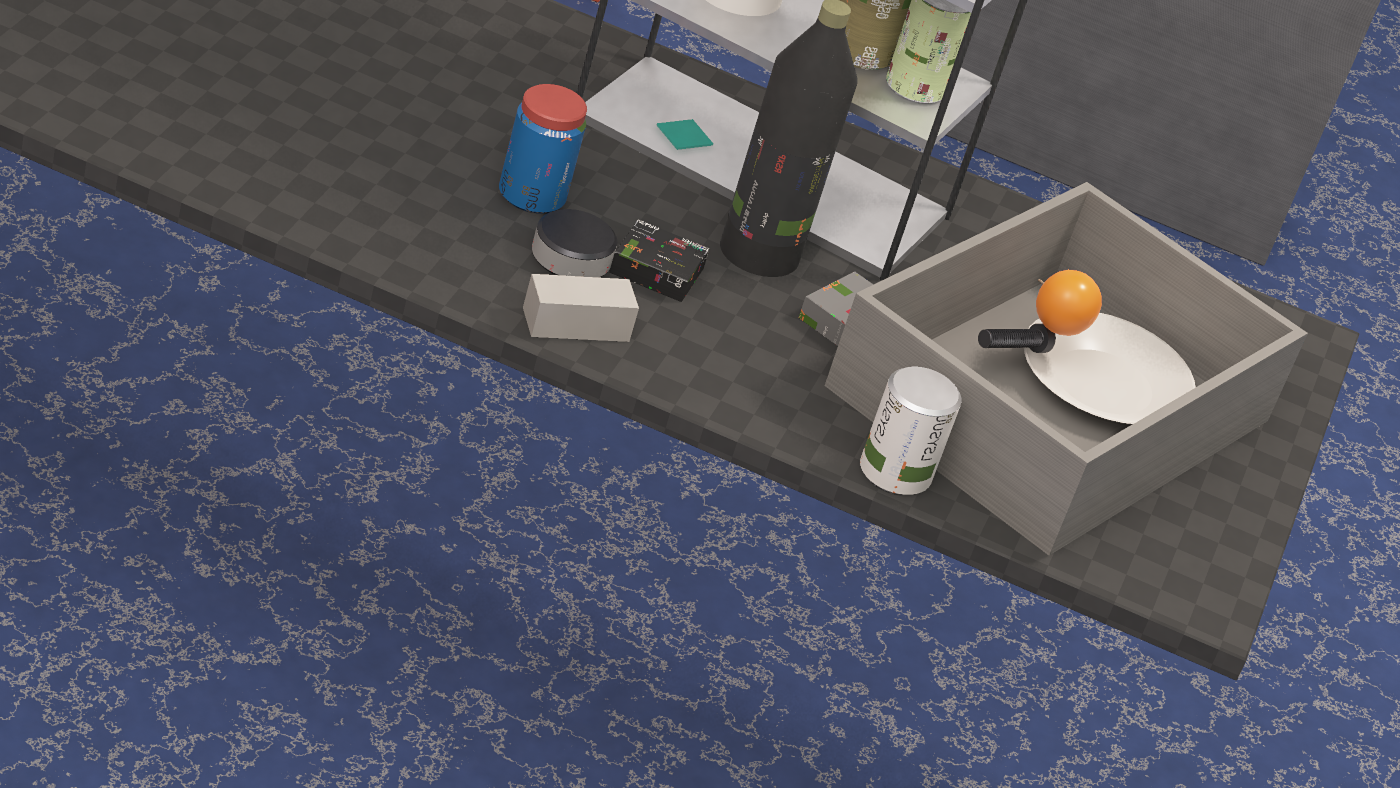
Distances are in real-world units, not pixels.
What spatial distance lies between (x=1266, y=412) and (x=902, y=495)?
0.471 m

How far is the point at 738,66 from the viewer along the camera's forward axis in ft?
16.840

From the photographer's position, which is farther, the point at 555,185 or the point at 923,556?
the point at 923,556

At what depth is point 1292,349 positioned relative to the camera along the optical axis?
3214 millimetres

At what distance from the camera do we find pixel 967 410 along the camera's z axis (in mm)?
3029

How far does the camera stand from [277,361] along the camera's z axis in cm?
423.4

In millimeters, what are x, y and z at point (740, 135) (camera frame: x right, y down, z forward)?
(45, -289, 3459)

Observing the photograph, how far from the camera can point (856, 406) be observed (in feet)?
10.263

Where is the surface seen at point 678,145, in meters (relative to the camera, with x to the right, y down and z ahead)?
(-0.024, -0.274, 3.407)

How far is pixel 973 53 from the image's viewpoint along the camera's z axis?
16.469ft

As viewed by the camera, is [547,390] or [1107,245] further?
[547,390]

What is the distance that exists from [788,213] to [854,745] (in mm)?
940

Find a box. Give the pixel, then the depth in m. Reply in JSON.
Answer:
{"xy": [659, 260], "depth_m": 3.201}

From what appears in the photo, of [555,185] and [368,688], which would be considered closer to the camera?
[555,185]

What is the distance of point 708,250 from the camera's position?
323.8cm

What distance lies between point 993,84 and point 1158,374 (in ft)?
1.182

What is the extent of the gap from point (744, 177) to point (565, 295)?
0.874 ft

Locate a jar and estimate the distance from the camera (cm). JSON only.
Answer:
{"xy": [543, 148], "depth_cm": 320.6}

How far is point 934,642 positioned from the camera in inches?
161.70
